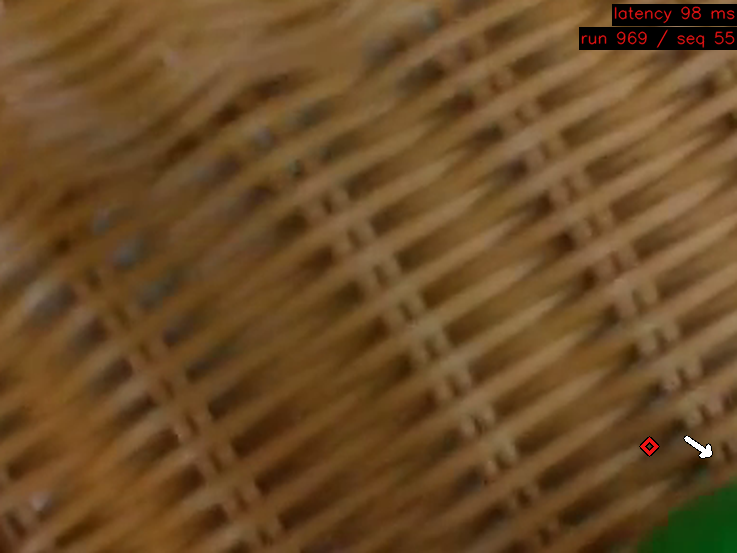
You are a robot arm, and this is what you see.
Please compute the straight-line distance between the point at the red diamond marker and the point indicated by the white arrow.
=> 0.7 cm
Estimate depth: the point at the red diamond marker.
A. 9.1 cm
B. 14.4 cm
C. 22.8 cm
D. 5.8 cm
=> B
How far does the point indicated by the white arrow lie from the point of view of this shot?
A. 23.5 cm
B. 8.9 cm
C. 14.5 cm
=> C
